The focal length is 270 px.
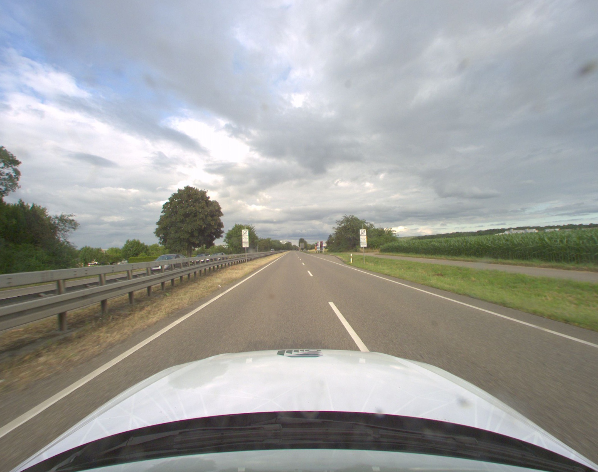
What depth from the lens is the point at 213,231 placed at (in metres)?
48.8

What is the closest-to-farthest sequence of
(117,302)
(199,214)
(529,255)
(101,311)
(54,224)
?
(101,311) → (117,302) → (529,255) → (54,224) → (199,214)

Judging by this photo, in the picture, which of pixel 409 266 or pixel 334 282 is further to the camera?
pixel 409 266

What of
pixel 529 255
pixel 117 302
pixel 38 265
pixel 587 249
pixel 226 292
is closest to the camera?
pixel 117 302

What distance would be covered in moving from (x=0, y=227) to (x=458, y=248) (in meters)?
33.2

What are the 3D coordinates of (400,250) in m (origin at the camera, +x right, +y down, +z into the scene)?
(13.98, 1.92, 37.33)

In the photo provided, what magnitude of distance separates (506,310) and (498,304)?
1.00 metres

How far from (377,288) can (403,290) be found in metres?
0.91

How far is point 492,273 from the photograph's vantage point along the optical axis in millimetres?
13593

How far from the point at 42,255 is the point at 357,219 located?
61.4 meters

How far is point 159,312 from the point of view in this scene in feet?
21.6

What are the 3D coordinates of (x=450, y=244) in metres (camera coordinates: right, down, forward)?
(14.05, 0.81, 25.25)

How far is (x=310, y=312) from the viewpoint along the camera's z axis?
648 centimetres

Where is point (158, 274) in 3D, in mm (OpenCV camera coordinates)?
(-4978, 1346, 9431)

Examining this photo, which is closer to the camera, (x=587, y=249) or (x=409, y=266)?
(x=587, y=249)

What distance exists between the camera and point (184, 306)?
7.24 metres

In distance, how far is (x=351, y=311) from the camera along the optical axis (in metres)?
6.56

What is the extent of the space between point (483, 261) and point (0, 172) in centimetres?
3206

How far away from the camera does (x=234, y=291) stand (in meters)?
10.0

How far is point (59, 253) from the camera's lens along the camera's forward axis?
20988 mm

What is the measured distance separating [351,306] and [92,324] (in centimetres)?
591

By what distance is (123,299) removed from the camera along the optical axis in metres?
8.37

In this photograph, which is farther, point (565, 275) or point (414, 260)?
point (414, 260)
